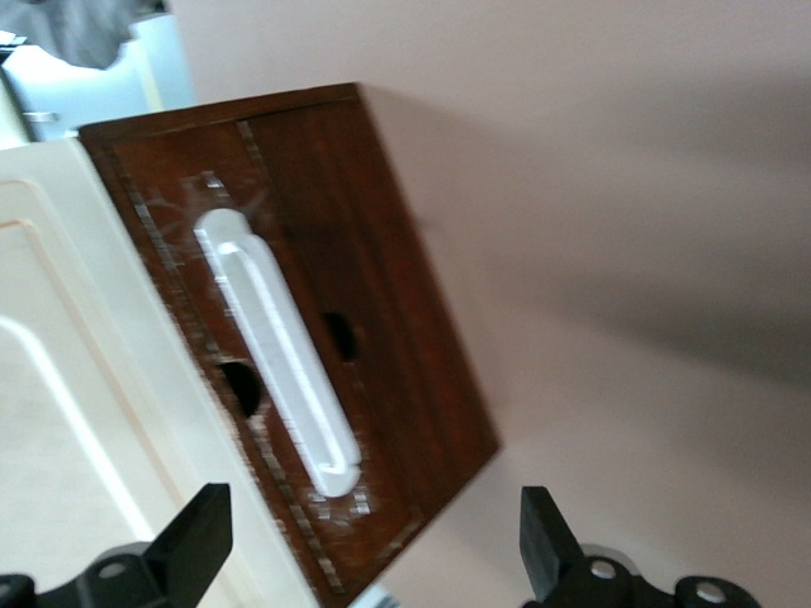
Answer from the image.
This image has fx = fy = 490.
(1) Width across the long white bar handle at x=276, y=359, please.
Solution: about 4.0 centimetres
(2) From the camera, how far is the long white bar handle at x=276, y=359?
Solution: about 31.3 centimetres
(3) I'd like the distance from the camera to the beige cabinet panel at x=63, y=380.
Solution: about 25.6 centimetres
(4) Give the true size of the long white bar handle at x=276, y=359 along its longest axis.
Solution: about 21.4 centimetres
